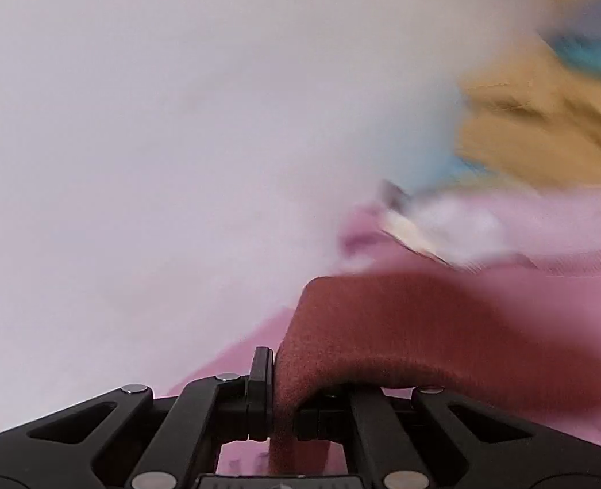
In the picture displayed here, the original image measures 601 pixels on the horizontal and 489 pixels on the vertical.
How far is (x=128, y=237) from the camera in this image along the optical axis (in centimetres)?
38.2

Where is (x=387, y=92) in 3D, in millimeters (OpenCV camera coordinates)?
(94, -162, 436)

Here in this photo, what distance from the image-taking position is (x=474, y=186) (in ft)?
1.187

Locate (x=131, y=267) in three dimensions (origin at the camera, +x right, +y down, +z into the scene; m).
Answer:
(-0.161, 0.022, 0.390)

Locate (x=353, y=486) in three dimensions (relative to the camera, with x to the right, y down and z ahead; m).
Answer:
(0.008, 0.036, 0.056)

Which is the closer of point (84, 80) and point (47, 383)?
point (84, 80)

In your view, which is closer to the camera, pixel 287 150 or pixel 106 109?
pixel 106 109

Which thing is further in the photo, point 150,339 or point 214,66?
point 150,339

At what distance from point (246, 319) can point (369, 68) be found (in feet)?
0.964

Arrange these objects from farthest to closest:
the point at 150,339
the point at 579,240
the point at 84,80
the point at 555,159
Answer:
1. the point at 150,339
2. the point at 84,80
3. the point at 555,159
4. the point at 579,240

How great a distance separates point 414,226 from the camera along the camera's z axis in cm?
36.0

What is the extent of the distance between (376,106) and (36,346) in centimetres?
43.3

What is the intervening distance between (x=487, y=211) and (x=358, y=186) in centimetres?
16.0

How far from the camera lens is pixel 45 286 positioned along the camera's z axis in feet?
1.184

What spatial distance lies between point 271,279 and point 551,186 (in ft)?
0.932

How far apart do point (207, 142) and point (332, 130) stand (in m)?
0.128

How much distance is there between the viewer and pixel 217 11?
35.2cm

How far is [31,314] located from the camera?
0.361 meters

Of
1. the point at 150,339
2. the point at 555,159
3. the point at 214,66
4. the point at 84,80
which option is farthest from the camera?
the point at 150,339

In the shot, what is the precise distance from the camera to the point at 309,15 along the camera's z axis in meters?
0.384

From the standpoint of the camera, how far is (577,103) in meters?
0.278

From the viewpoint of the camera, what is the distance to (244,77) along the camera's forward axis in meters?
0.380

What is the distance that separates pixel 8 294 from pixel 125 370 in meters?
0.147
